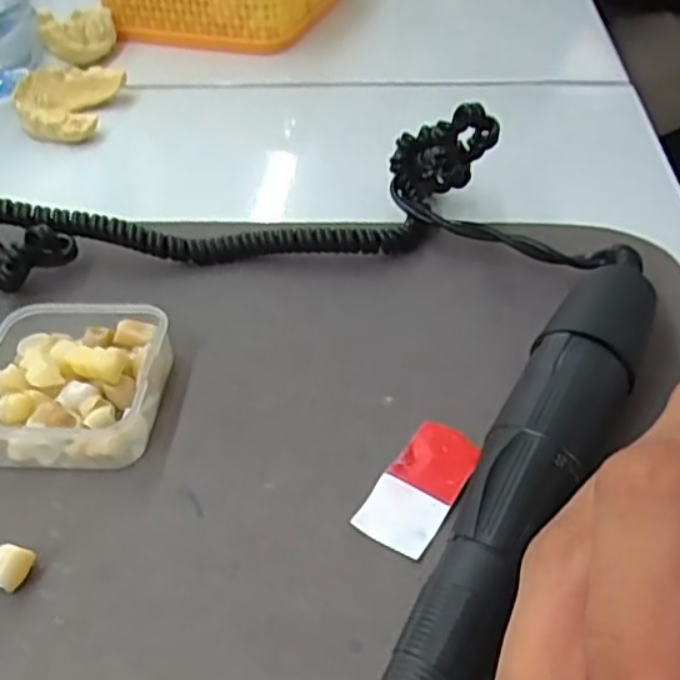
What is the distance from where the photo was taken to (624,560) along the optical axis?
0.345 ft

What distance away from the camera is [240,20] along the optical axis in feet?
1.42

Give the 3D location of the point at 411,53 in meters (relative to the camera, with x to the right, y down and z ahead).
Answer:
(0.109, -0.437, 1.108)

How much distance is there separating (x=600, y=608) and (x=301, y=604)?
93 mm

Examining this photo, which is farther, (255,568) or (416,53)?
(416,53)

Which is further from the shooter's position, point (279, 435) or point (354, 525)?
point (279, 435)

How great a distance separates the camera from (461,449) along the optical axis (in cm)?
21.3

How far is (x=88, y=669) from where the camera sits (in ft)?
0.56

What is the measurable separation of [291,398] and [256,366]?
1.9 cm

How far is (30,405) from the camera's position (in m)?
0.22

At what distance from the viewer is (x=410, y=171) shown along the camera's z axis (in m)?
0.29

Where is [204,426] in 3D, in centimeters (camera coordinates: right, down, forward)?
(-4.1, 2.6, 22.4)

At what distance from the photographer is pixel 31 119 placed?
0.36 metres

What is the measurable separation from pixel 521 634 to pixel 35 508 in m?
0.14

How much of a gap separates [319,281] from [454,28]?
36.11 inches

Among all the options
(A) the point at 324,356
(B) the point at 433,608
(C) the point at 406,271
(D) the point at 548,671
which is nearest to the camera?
(D) the point at 548,671

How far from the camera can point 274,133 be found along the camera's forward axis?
1.419ft

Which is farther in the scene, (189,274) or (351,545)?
(189,274)

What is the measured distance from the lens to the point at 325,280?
275mm

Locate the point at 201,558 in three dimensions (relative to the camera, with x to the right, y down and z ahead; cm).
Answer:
(-3.6, 5.7, 19.1)

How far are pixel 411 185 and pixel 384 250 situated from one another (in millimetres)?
32

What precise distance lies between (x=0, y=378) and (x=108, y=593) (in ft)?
0.27

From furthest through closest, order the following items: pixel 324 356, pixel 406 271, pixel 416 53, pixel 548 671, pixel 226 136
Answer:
pixel 416 53 → pixel 226 136 → pixel 406 271 → pixel 324 356 → pixel 548 671
